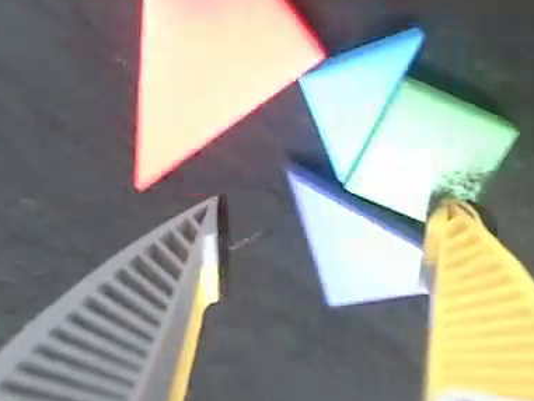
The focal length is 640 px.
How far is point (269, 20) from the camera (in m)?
0.17
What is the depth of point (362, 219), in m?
0.18
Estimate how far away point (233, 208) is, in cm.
19.3
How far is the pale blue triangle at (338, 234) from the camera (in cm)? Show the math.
Actual size ≈ 2.6 cm
Endpoints: (308, 244), (394, 218)
Size in pixels = √((394 − 308)² + (244 − 218)²) = 90 px
Distance = focal length × actual size / size in pixels = 640 × 2.6 / 90 = 18.5 cm
